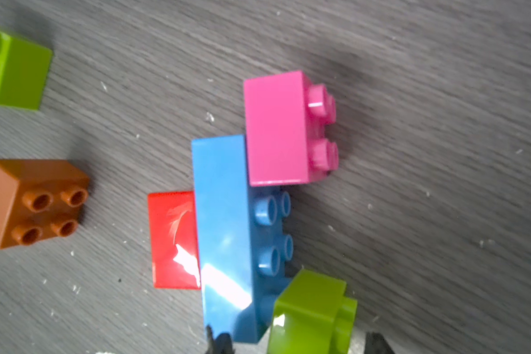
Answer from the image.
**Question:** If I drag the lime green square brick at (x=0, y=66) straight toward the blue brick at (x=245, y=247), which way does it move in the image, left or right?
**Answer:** right

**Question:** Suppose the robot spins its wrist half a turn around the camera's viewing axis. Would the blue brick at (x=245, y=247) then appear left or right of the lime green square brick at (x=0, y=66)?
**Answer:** left

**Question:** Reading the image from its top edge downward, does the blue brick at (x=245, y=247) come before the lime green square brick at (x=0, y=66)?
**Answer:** no

